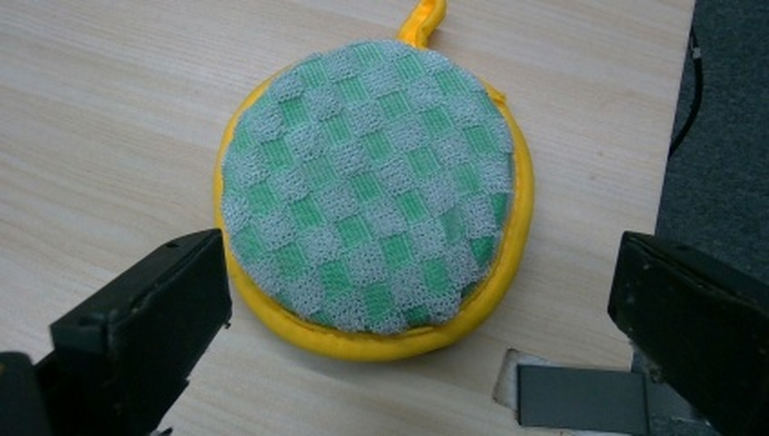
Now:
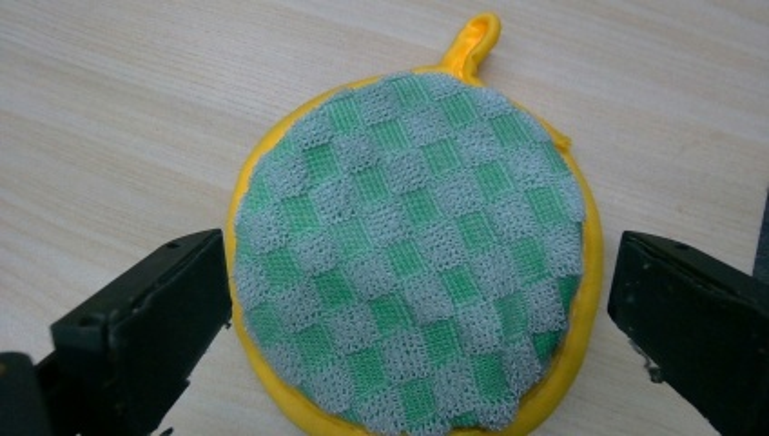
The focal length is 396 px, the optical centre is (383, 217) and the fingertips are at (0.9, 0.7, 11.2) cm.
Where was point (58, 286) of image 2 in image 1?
[63, 237]
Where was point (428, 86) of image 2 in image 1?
[384, 50]
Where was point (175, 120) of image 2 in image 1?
[166, 92]
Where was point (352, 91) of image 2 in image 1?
[320, 55]
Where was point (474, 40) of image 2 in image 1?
[424, 16]
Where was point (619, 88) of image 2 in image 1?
[549, 56]
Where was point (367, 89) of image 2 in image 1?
[332, 53]
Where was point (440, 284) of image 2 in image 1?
[395, 205]
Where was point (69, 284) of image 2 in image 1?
[72, 235]
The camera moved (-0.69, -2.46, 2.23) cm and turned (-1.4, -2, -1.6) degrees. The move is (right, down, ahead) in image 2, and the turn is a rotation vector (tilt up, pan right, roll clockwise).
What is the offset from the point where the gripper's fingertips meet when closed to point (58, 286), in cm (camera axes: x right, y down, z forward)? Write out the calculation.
Match in image 1: (63, 237)
Lens distortion: small
With the camera's turn undone = (63, 237) rotated by (1.4, 2, 1.6) degrees = (85, 218)
Disparity in y = 218 − 286 = -68 px
Pixels from centre = 218 − 217 = 1 px
Depth = (focal length × move down − pixels from centre × move ahead) ÷ disparity = (396 × (-2.46) − 1 × 2.23) ÷ (-68) = (-974.16 − 2.23) ÷ (-68) = -976.39 ÷ (-68) = 14.4 cm
Right of the camera ≈ -12.0 cm
Down from the camera ≈ 2.5 cm
From the fingertips = (right, down, depth) − fingertips = (-12.0, 2.5, 14.4) − (0.9, 0.7, 11.2) = (-12.9, 1.8, 3.2) cm
Between the fingers? no
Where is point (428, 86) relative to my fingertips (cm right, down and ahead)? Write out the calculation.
Match in image 1: (384, 50)
Lens distortion: small
With the camera's turn undone = (384, 50) rotated by (1.4, 2, 1.6) degrees = (403, 39)
Disparity in y = 39 − 86 = -47 px
Pixels from centre = 39 − 217 = -178 px
Depth = (focal length × move down − pixels from centre × move ahead) ÷ disparity = (396 × (-2.46) − (-178) × 2.23) ÷ (-47) = (-974.16 − (-396.94)) ÷ (-47) = -577.22 ÷ (-47) = 12.3 cm
Right of the camera = (x − centre x) × depth ÷ focal length = (428 − 383) × 12.3 ÷ 396 = 1.4 cm
Down from the camera = (y − centre y) × depth ÷ focal length = (86 − 217) × 12.3 ÷ 396 = -4.1 cm
From the fingertips = (right, down, depth) − fingertips = (1.4, -4.1, 12.3) − (0.9, 0.7, 11.2) = (0.5, -4.8, 1.1) cm
Between the fingers? no
